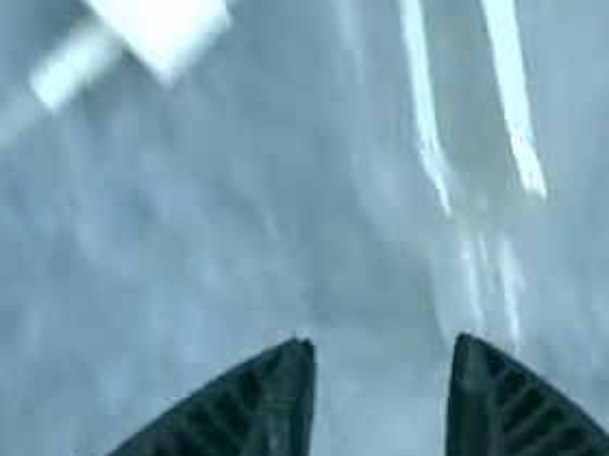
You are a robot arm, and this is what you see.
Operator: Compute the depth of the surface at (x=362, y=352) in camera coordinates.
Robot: 7.4 inches
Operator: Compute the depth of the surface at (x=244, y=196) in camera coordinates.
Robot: 7.2 inches
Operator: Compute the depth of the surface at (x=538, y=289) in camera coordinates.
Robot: 7.3 inches
